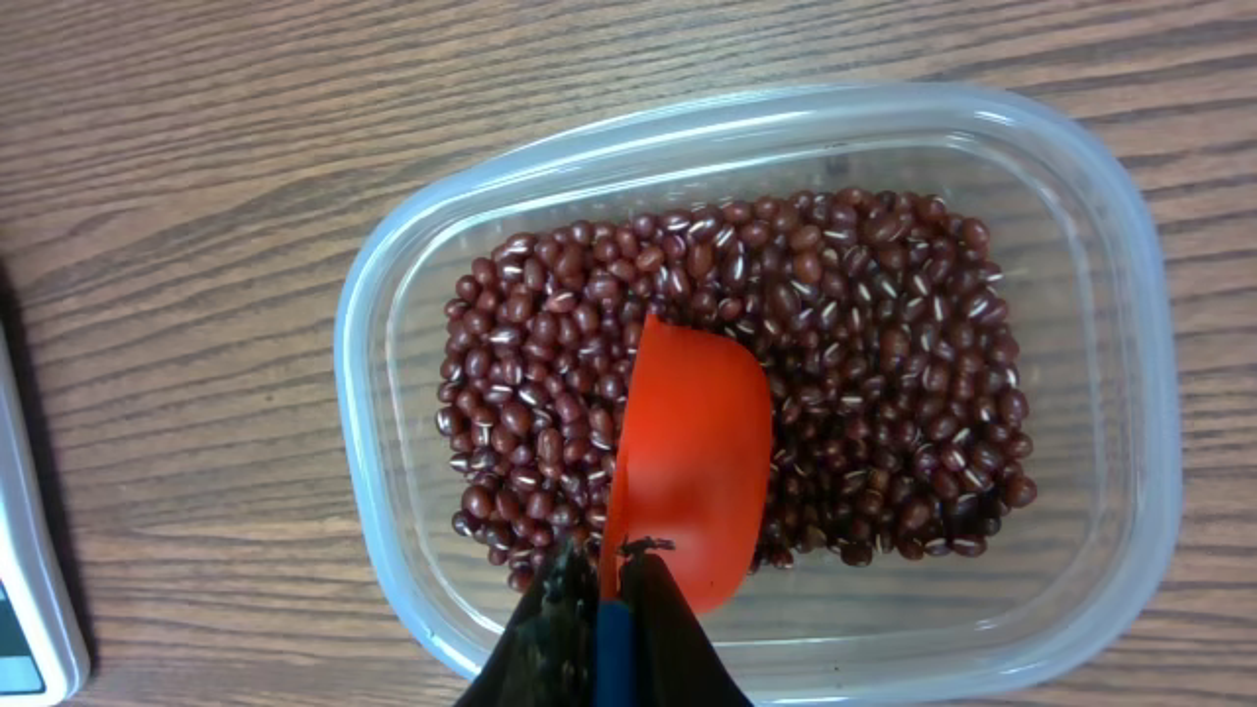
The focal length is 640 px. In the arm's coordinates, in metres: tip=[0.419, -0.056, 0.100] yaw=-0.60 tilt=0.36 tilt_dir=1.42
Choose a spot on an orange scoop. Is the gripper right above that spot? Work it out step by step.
Orange scoop: pixel (696, 438)
Where the gripper would land: (638, 540)
Offset right in the image: about 0.009 m
Offset up in the image: about 0.017 m
Image right, in the arm's axes = (cos(yaw), sin(yaw)) = (cos(-0.60), sin(-0.60)) = (0.825, -0.565)
Image up, in the arm's axes = (-sin(yaw), cos(yaw)) = (0.565, 0.825)
Move = offset right * image right + offset up * image up = 0.009 * (0.825, -0.565) + 0.017 * (0.565, 0.825) = (0.017, 0.009) m
New position = tip + move = (0.419, -0.056) + (0.017, 0.009) = (0.436, -0.047) m
Length of the move = sqrt(0.017^2 + 0.009^2) = 0.019 m
Lined up (within 0.02 m)? 0.019 < 0.02, so yes
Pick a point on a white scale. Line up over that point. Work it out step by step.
White scale: pixel (42, 639)
Where the gripper would land: (638, 540)
Offset right in the image: about -0.233 m
Offset up in the image: about -0.087 m
Image right, in the arm's axes = (cos(yaw), sin(yaw)) = (cos(-0.60), sin(-0.60)) = (0.825, -0.565)
Image up, in the arm's axes = (-sin(yaw), cos(yaw)) = (0.565, 0.825)
Move = offset right * image right + offset up * image up = -0.233 * (0.825, -0.565) + (-0.087) * (0.565, 0.825) = (-0.241, 0.060) m
New position = tip + move = (0.419, -0.056) + (-0.241, 0.060) = (0.178, 0.004) m
Length of the move = sqrt((-0.241)^2 + 0.060^2) = 0.248 m
Lined up before the move (within 0.02 m)? 0.248 >= 0.02, so no
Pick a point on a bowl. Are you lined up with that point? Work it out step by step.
Bowl: pixel (1041, 619)
Where the gripper would land: (638, 540)
Offset right in the image: about 0.075 m
Offset up in the image: about -0.018 m
Image right, in the arm's axes = (cos(yaw), sin(yaw)) = (cos(-0.60), sin(-0.60)) = (0.825, -0.565)
Image up, in the arm's axes = (-sin(yaw), cos(yaw)) = (0.565, 0.825)
Move = offset right * image right + offset up * image up = 0.075 * (0.825, -0.565) + (-0.018) * (0.565, 0.825) = (0.052, -0.057) m
New position = tip + move = (0.419, -0.056) + (0.052, -0.057) = (0.471, -0.113) m
Length of the move = sqrt(0.052^2 + (-0.057)^2) = 0.077 m
Lined up (within 0.02 m)? 0.077 >= 0.02, so no
